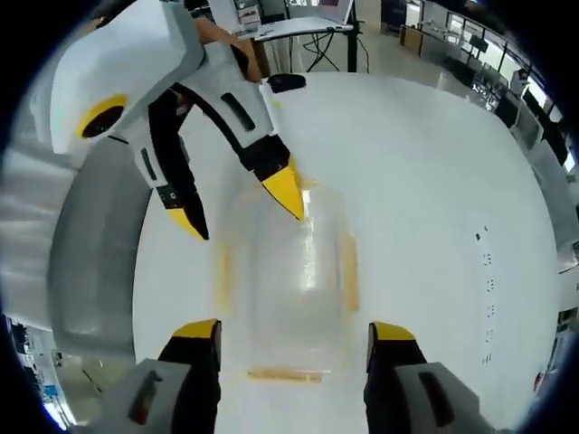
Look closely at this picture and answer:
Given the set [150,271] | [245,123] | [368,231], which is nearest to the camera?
[245,123]

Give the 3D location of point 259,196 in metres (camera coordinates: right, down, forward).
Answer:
(-0.045, -0.049, 0.266)

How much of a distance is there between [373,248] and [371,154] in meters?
0.155

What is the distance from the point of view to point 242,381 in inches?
7.11

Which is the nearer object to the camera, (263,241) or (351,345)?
(351,345)

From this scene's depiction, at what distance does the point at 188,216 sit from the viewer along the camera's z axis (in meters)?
0.146

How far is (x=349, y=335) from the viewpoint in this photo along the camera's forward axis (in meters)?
0.189

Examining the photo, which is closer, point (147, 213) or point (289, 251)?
point (289, 251)

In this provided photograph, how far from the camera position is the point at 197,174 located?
0.993 feet

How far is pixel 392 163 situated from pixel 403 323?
0.769ft

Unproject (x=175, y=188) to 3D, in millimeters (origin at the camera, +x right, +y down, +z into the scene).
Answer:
(-91, -34, 129)

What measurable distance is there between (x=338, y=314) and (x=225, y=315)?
0.454 ft

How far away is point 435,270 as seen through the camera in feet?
0.644

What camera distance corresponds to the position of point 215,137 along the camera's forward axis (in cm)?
33.3

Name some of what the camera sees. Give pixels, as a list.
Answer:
- grey seat (90,271)

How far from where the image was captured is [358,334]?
0.616ft

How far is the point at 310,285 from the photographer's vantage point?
0.707ft

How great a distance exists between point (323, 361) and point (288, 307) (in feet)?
0.260
